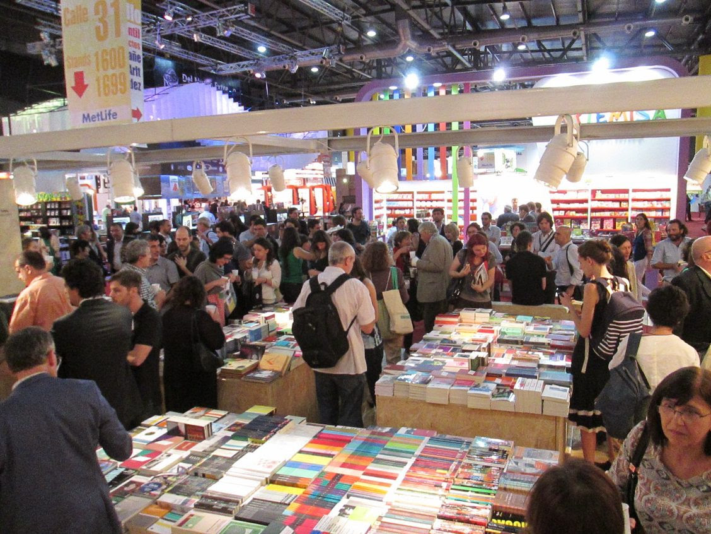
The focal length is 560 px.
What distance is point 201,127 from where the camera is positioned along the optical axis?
11.2 ft

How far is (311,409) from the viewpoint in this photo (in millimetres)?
4824

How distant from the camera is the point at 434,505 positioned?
2.34m

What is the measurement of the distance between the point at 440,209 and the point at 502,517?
257 inches

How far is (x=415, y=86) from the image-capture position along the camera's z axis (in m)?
10.5

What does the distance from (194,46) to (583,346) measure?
1423 centimetres

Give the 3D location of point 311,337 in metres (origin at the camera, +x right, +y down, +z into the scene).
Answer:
(-0.29, 0.46, 3.64)

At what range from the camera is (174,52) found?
13.1 meters

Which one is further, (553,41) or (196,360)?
(553,41)

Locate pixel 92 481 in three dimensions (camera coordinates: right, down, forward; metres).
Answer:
(-1.03, 0.84, 2.21)

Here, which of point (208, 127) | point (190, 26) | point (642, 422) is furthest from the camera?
point (190, 26)

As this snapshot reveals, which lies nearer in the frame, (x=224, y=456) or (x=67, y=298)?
(x=224, y=456)

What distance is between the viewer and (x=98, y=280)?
3.32 metres

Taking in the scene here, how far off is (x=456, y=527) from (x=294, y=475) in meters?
0.80

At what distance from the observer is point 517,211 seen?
15.4 metres

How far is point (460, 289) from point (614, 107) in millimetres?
3292

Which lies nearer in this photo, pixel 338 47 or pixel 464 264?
pixel 464 264

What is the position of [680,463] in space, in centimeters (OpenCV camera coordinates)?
(114, 69, 197)

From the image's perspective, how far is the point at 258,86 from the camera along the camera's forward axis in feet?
64.7

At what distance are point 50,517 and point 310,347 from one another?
1.83 meters

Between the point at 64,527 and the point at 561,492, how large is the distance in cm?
181

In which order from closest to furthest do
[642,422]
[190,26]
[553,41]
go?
[642,422]
[190,26]
[553,41]

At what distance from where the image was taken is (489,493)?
2396mm
